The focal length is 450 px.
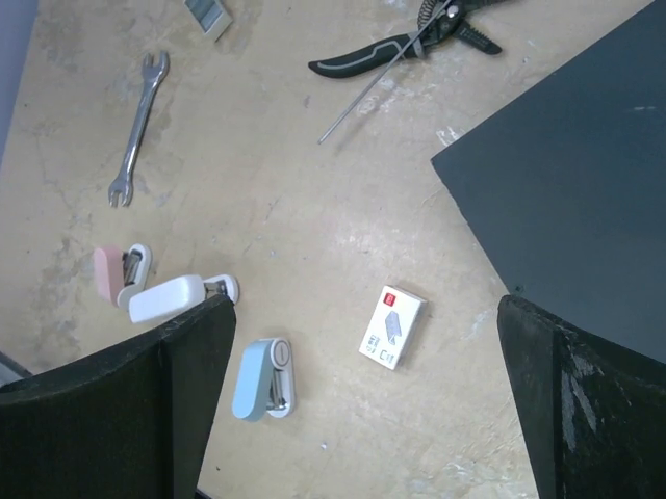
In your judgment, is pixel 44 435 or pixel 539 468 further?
pixel 539 468

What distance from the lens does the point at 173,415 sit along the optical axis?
0.11 meters

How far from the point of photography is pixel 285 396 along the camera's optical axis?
0.38 metres

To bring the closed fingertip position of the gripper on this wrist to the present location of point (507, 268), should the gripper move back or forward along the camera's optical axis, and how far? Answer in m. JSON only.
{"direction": "forward", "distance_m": 0.111}

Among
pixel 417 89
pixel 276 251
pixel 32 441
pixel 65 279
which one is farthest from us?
pixel 65 279

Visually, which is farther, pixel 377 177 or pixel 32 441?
pixel 377 177

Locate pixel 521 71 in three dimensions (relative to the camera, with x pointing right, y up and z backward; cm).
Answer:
(13.2, 12.5, -30.7)

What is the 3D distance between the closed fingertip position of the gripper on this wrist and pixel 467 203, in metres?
0.15

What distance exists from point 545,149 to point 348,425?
24.7 centimetres

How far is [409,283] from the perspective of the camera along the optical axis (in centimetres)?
33.7

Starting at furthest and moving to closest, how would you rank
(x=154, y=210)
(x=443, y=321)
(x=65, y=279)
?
(x=65, y=279) > (x=154, y=210) > (x=443, y=321)

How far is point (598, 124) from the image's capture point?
0.789ft

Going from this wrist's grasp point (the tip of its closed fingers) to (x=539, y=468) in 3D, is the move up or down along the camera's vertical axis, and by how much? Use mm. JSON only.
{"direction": "down", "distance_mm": 39}

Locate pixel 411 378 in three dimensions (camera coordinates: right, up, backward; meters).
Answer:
(0.059, -0.096, -0.329)

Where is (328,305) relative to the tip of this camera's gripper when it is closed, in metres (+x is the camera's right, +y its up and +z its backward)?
(-0.014, -0.028, -0.221)

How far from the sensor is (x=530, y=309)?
12.1 centimetres

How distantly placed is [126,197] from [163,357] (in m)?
0.45

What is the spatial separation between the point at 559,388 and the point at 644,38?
0.23 metres

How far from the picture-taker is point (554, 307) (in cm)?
24.5

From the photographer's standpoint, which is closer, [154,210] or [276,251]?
[276,251]

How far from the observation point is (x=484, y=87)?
319 mm

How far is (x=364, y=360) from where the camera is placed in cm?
35.0

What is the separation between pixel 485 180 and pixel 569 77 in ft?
0.24

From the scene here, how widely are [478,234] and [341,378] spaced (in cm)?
16.4

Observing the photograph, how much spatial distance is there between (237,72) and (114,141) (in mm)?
181

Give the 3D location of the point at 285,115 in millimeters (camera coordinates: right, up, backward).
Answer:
(-41, 119, -409)

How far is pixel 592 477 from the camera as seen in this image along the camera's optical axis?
8.3 cm
